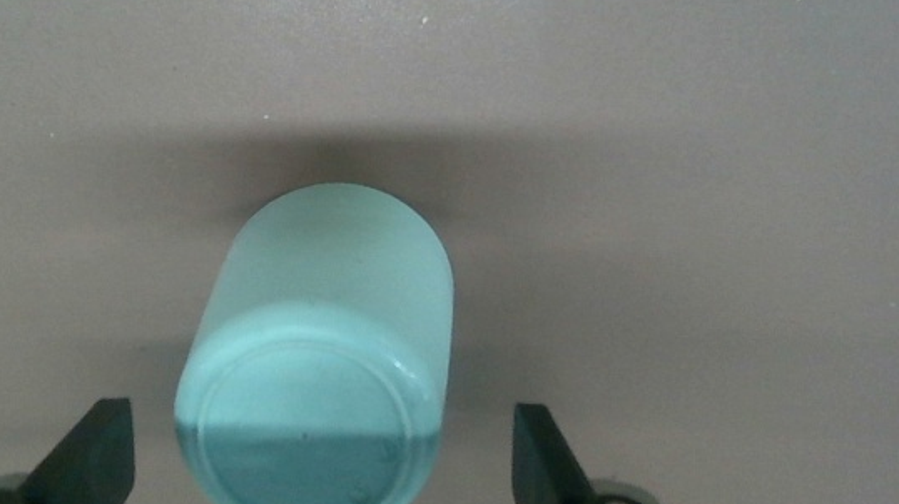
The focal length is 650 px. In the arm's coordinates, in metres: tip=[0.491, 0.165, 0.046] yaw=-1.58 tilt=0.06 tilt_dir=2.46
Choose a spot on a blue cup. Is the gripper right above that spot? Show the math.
Blue cup: pixel (309, 399)
Where the gripper would land: (329, 419)
Gap right in the picture ≈ 0.000 m
Gap up in the picture ≈ 0.021 m
Picture right, in the arm's axes = (cos(yaw), sin(yaw)) = (cos(-1.58), sin(-1.58)) = (-0.009, -1.000)
Picture up, in the arm's axes = (-sin(yaw), cos(yaw)) = (1.000, -0.009)
Move = gap right × picture right + gap up × picture up = 0.000 × (-0.009, -1.000) + 0.021 × (1.000, -0.009) = (0.021, 0.000) m
Goal = tip + move = (0.491, 0.165) + (0.021, 0.000) = (0.512, 0.165) m
Distance to move = √(0.021² + 0.000²) = 0.021 m
Lined up (within 0.02 m)? 0.021 ≥ 0.02, so no
